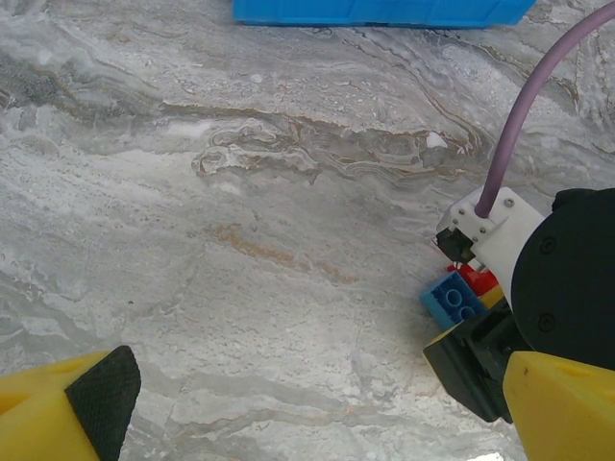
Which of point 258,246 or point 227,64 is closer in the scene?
point 258,246

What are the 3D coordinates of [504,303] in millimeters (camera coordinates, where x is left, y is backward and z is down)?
(-111, -216, 41)

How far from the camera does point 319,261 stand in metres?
0.301

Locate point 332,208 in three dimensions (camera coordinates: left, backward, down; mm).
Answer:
(-17, -318, -19)

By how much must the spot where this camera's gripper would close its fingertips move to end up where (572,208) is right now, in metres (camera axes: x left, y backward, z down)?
(-0.084, -0.030, -0.042)

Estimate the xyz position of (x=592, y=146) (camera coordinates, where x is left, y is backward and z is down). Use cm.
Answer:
(-30.2, -40.2, -9.1)

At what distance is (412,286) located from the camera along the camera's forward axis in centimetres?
30.9

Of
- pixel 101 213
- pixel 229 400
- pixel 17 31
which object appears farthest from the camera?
pixel 17 31

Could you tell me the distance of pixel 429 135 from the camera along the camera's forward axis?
364 millimetres

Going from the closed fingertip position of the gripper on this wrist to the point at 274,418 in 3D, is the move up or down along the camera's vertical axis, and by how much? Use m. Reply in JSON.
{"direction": "down", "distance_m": 0.094}

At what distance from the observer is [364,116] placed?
1.170 feet

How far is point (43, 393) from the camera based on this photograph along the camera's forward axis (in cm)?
6.8

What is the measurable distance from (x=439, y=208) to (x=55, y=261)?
30.8 centimetres

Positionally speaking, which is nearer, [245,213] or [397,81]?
[245,213]

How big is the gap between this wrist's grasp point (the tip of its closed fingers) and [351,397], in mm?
200

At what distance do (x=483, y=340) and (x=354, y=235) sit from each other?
0.138 meters

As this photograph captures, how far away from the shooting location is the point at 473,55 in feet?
1.355

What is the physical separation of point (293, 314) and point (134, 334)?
0.112 meters

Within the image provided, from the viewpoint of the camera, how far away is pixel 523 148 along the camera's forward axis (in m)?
0.382

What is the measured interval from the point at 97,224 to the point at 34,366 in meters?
0.102

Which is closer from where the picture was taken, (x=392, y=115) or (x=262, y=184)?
(x=262, y=184)

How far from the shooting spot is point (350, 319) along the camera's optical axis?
0.952 feet

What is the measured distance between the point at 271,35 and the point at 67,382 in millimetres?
370

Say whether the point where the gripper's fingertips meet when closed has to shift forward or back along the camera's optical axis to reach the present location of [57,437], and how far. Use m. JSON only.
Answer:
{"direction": "back", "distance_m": 0.025}

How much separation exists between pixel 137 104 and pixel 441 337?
299 millimetres

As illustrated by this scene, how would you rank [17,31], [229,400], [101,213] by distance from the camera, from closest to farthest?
[229,400], [101,213], [17,31]

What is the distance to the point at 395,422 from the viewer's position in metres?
0.272
